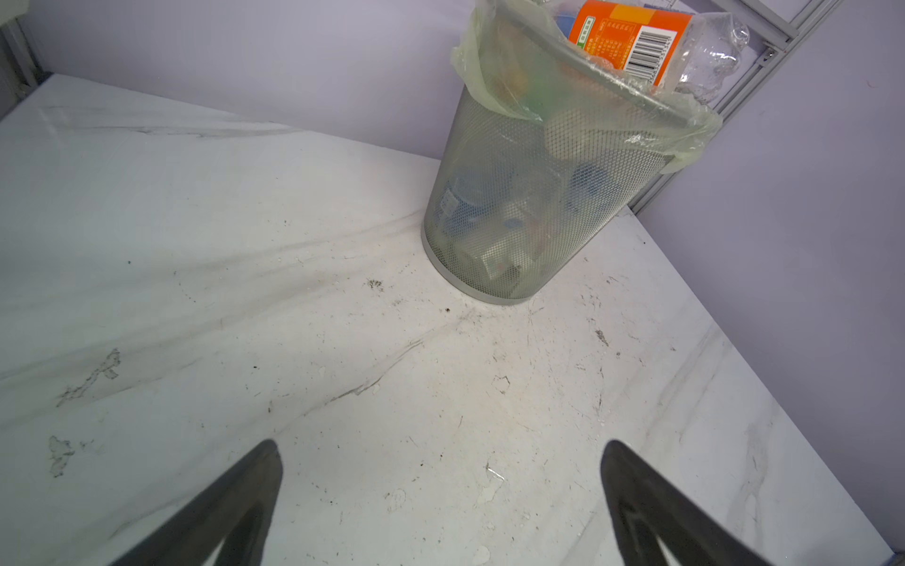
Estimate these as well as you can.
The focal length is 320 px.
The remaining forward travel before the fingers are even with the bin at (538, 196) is 267mm.
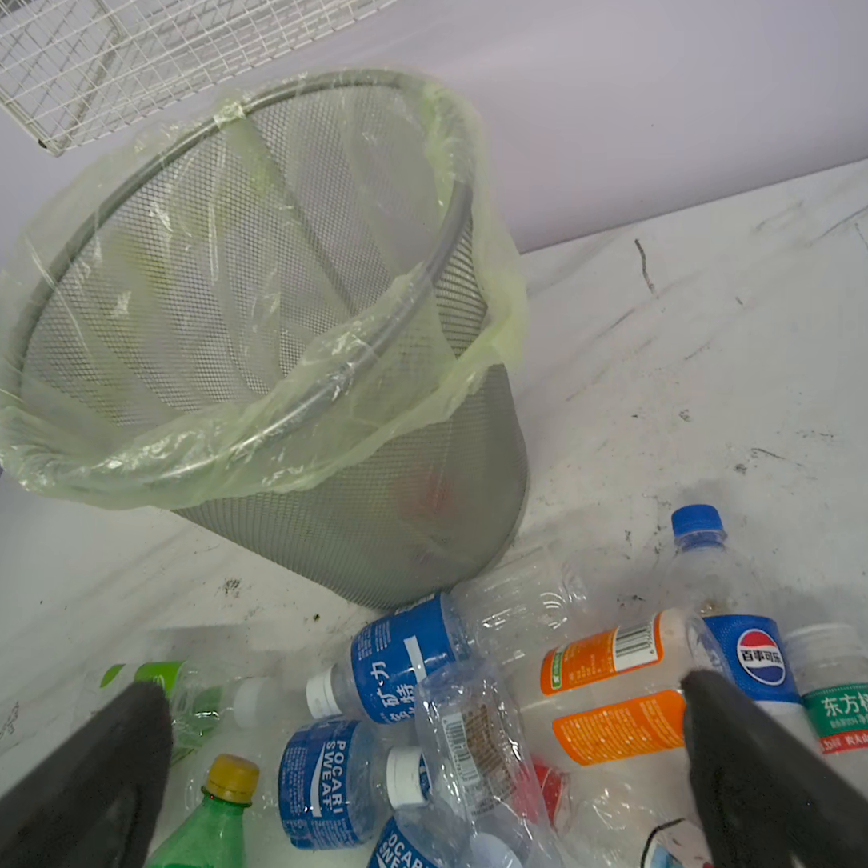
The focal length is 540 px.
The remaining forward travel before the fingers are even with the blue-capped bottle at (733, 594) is 185mm.
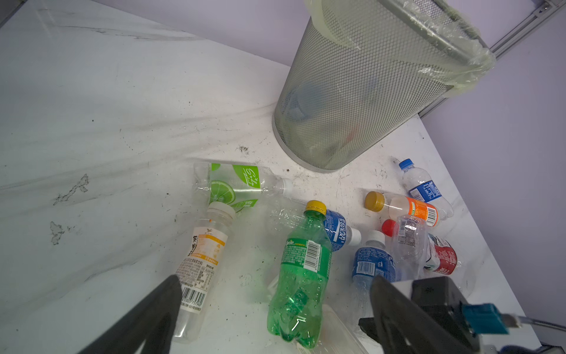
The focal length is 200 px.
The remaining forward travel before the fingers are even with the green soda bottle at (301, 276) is 95mm.
